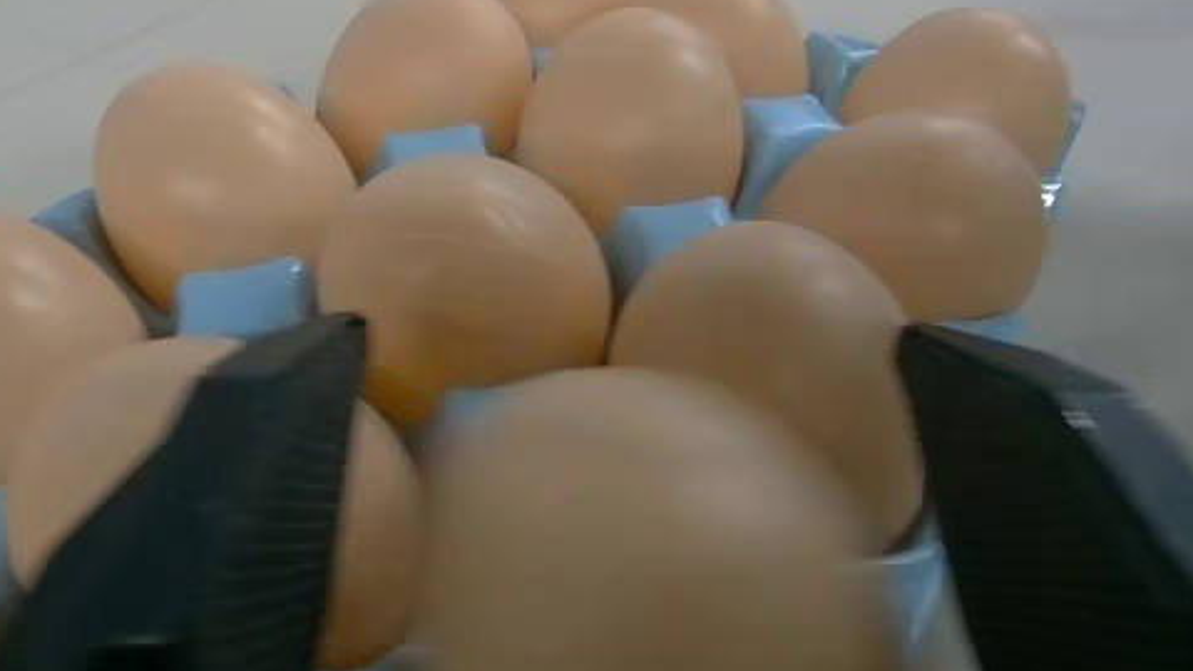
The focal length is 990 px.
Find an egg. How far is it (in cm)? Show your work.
Location: (219, 175)
Endpoints: (101, 212), (324, 130)
Apparent size = √((324 − 101)² + (212 − 130)²) = 238 px
Real size ≈ 4.0 cm
Depth = focal length × real size / apparent size = 990 × 4.0 / 238 = 16.6 cm
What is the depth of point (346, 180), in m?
0.174
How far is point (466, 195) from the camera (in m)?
0.138
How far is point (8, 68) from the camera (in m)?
0.296
